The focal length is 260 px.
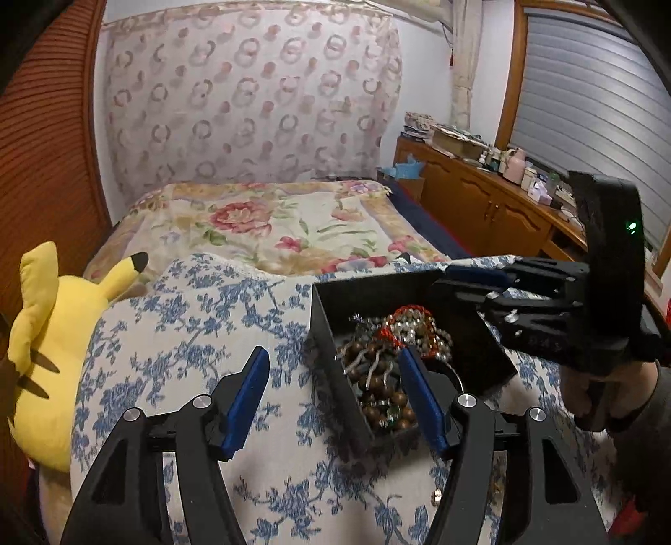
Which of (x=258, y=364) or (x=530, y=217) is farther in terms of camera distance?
(x=530, y=217)

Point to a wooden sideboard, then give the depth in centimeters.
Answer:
(482, 201), 134.7 centimeters

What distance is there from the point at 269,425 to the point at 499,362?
0.186 metres

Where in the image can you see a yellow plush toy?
(46,344)

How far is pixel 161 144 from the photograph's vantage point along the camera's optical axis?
53.76 inches

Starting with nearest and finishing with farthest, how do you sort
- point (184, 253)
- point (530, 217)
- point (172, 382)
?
point (172, 382) → point (184, 253) → point (530, 217)

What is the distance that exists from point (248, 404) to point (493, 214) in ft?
5.316

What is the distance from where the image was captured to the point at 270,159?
178.9 cm

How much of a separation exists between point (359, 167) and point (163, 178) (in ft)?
5.292

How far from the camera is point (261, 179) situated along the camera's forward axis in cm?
186.7

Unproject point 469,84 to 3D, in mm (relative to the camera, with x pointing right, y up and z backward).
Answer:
(1092, 1636, -1414)

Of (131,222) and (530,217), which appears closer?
(131,222)

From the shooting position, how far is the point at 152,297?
0.781 ft

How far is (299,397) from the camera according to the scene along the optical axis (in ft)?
0.616

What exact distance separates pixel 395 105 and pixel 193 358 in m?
2.305

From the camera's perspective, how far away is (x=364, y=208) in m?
1.144

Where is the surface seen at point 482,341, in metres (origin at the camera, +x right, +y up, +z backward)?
(0.125, -0.048, -0.190)

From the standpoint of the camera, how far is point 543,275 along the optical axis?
0.150 meters

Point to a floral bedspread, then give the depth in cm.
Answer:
(269, 227), 93.1 cm

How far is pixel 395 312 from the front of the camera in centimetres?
23.6

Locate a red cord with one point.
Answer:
(389, 337)

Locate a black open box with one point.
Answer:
(336, 331)
